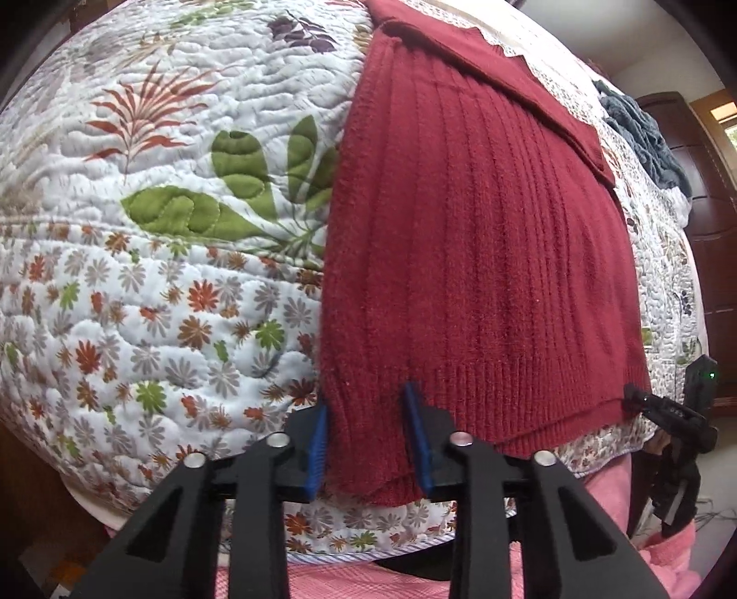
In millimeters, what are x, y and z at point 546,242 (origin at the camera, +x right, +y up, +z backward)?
(142, 57, -189)

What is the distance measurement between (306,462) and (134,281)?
98 millimetres

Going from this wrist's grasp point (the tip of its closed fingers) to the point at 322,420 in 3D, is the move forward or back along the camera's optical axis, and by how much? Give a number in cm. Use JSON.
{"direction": "back", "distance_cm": 4.1}

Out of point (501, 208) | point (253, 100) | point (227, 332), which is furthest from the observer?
point (501, 208)

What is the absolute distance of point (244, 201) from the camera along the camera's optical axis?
120 mm

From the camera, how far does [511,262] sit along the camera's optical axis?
16.4cm

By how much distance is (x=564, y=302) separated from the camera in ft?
0.616

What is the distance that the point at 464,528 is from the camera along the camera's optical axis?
0.045 metres

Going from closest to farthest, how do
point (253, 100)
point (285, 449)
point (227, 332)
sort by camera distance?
point (285, 449)
point (227, 332)
point (253, 100)

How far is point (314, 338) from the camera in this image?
12.5 centimetres

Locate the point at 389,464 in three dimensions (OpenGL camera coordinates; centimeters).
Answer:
(0.9, -6.4, -10.9)

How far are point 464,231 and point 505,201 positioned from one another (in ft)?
0.179

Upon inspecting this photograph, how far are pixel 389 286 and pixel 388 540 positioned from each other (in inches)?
5.24

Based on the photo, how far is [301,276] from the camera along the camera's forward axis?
0.420 ft

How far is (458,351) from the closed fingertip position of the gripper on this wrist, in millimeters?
48

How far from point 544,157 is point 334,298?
0.918 ft

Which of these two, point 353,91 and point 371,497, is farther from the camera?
point 353,91

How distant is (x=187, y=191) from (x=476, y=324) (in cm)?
16.4

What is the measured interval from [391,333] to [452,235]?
6.9 centimetres

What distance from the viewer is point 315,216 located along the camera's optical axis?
135 mm

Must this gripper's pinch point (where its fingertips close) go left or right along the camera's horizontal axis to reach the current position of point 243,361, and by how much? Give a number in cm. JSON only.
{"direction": "left", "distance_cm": 5.0}

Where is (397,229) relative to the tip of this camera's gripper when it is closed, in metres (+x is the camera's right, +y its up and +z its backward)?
(0.014, 0.076, -0.004)

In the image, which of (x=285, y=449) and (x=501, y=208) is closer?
(x=285, y=449)

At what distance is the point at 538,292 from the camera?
0.566 ft

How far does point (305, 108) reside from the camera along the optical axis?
13.0 cm

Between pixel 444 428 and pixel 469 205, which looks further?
pixel 469 205

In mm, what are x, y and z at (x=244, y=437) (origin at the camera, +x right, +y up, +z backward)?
(-50, -50, -98)
